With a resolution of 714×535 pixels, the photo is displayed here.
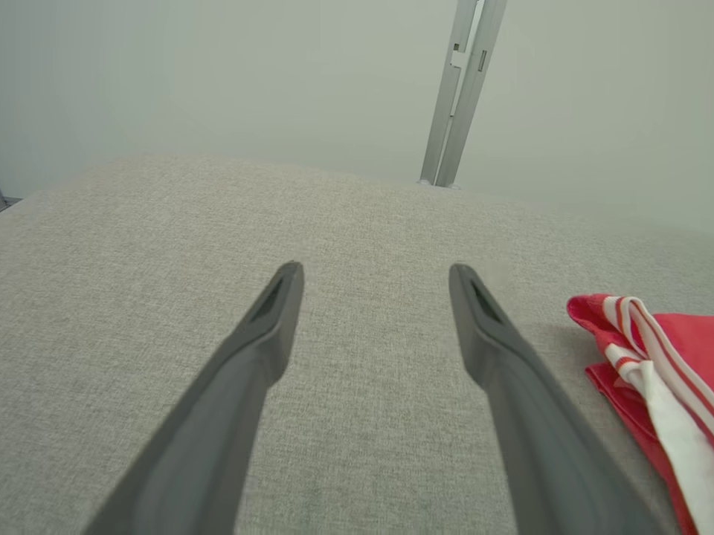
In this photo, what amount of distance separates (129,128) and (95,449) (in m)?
0.769

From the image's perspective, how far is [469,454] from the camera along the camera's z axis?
18.2cm

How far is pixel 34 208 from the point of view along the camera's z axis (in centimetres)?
33.1

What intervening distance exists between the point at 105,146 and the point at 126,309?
2.379 feet

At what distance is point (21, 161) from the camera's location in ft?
2.603

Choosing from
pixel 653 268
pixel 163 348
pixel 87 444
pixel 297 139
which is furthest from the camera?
pixel 297 139

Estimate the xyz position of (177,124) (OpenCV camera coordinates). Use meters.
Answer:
(-0.366, -0.295, 0.732)

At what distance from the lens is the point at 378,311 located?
0.248 meters

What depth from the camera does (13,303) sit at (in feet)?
0.756

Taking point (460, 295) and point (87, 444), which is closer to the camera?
point (460, 295)

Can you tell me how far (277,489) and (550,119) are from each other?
2.509 feet

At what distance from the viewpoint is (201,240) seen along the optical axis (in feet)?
0.967

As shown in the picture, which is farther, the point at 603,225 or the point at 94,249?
the point at 603,225

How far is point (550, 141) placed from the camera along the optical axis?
0.699 m

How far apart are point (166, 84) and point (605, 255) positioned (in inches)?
30.76

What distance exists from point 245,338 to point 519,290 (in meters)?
0.252

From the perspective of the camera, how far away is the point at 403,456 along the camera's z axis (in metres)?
0.179

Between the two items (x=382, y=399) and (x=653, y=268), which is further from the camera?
(x=653, y=268)

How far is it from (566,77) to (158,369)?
77.2 cm

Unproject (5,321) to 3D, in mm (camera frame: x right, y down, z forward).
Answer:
(-215, 33, 219)

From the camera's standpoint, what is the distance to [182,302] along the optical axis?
24.1cm

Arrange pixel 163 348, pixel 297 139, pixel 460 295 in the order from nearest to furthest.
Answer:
pixel 460 295, pixel 163 348, pixel 297 139

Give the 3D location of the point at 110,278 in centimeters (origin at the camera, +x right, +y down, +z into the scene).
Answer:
(-17.2, 0.7, 25.4)
